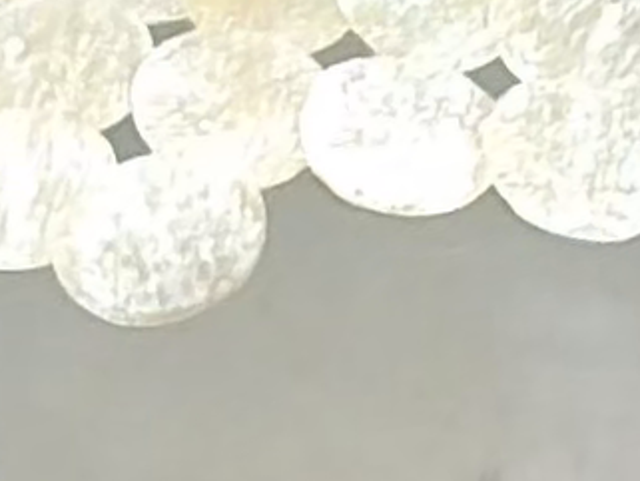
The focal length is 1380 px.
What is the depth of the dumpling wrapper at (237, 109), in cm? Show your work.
Endpoints: (130, 92), (307, 92)
Physical size ~ 7.4 cm
Apparent size = 307 - 130 = 177 px
Distance = focal length * physical size / apparent size = 1380 * 7.4 / 177 = 57.7 cm
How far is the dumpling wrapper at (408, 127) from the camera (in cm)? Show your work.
Endpoints: (302, 105), (494, 105)
Physical size ~ 8.0 cm
Apparent size = 494 - 302 = 192 px
Distance = focal length * physical size / apparent size = 1380 * 8.0 / 192 = 57.5 cm
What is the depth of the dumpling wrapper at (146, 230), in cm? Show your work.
Endpoints: (53, 244), (265, 242)
Physical size ~ 8.4 cm
Apparent size = sqrt((265 - 53)**2 + (244 - 242)**2) = 212 px
Distance = focal length * physical size / apparent size = 1380 * 8.4 / 212 = 54.7 cm
